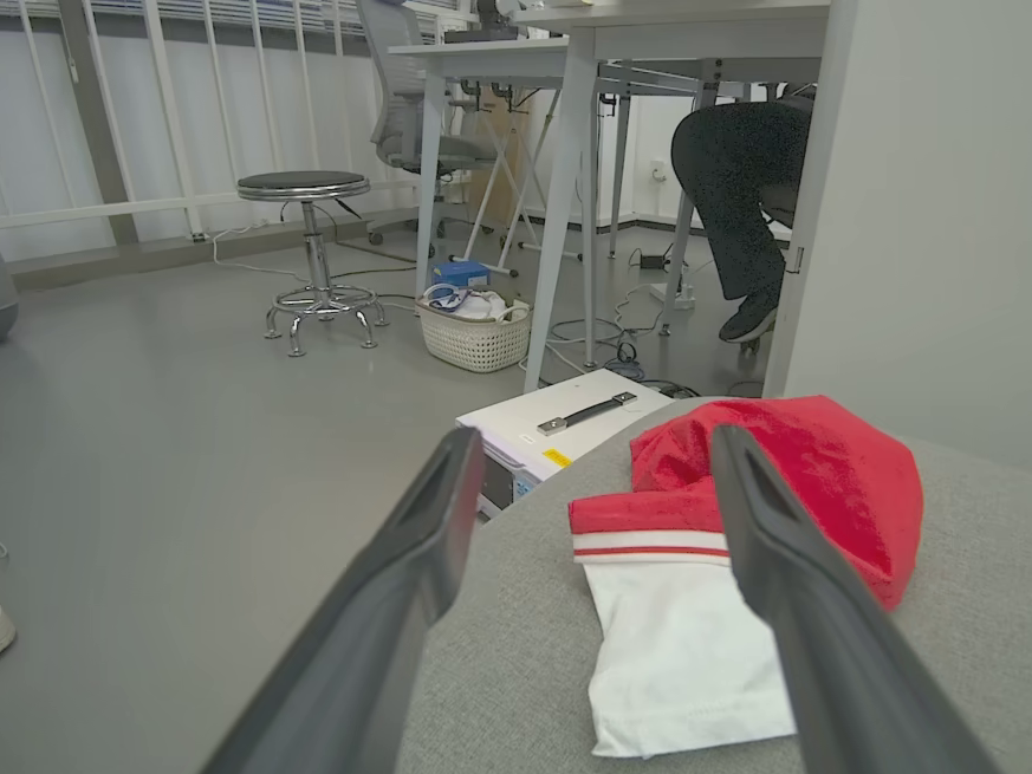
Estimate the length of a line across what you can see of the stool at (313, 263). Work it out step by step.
True size ~ 40.5 cm
Endpoints: (301, 172), (321, 319)
Size in pixels = sqrt((321 - 301)**2 + (319 - 172)**2) = 148 px
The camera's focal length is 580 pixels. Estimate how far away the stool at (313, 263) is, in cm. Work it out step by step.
Depth = focal length * true size / size in pixels = 580 * 40.5 / 148 = 158.7 cm
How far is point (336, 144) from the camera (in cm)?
272.3
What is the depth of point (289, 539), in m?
0.951
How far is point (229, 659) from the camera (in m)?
0.744
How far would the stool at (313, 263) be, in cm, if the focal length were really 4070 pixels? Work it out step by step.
Depth = focal length * true size / size in pixels = 4070 * 40.5 / 148 = 1113.8 cm
